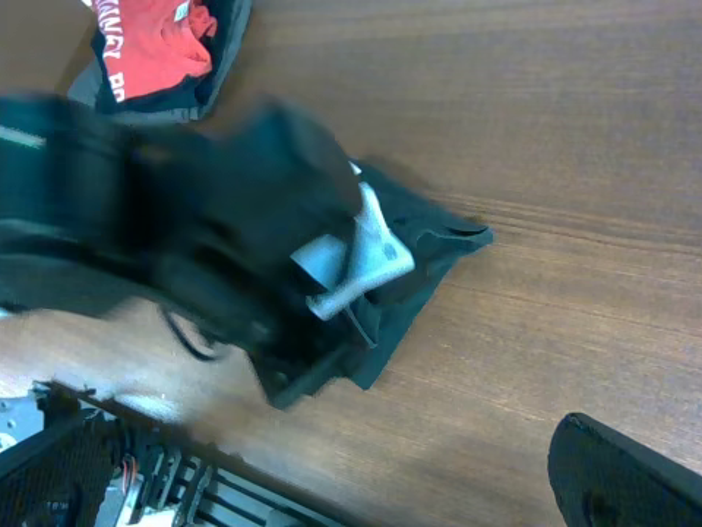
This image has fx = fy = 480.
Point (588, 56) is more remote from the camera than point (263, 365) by 245 millimetres.
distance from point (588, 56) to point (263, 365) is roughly 508 millimetres
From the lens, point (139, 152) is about 213 millimetres away.
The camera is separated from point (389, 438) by 476 millimetres.
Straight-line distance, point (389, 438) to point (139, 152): 372 millimetres.
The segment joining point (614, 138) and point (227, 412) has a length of 521 millimetres.
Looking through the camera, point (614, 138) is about 504 millimetres away.
